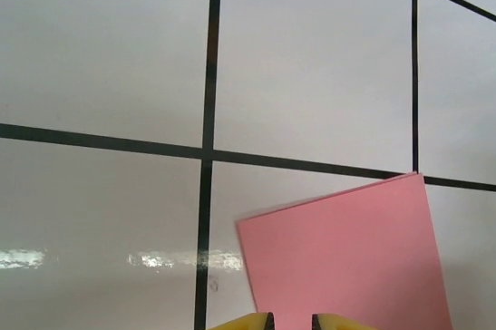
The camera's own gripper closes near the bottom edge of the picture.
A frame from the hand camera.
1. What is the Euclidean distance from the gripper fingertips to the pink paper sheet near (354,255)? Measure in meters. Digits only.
0.06
